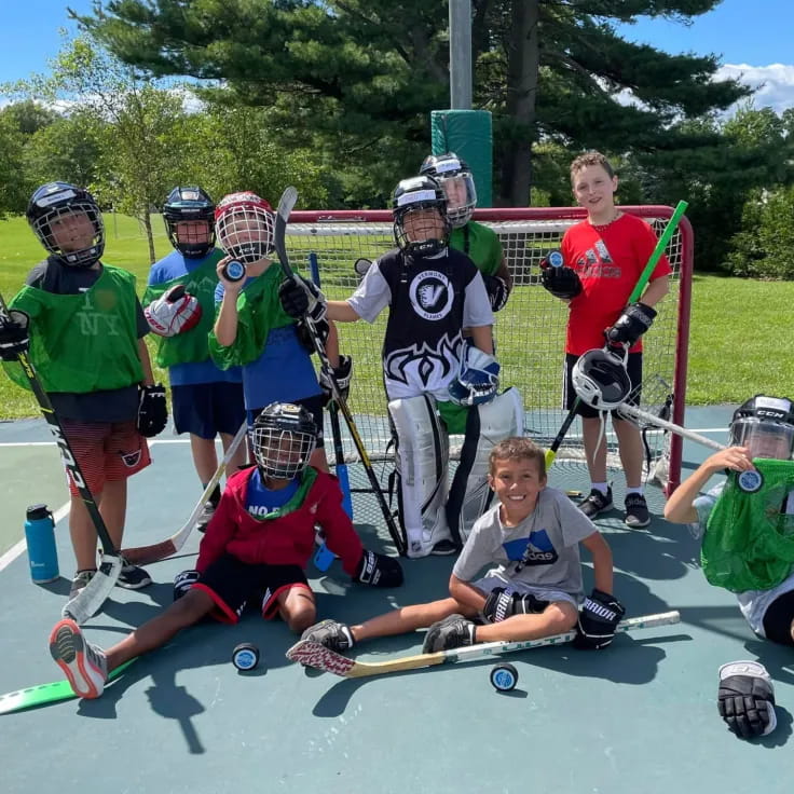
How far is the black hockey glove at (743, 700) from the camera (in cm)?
261.7
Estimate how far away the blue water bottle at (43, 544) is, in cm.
370.1
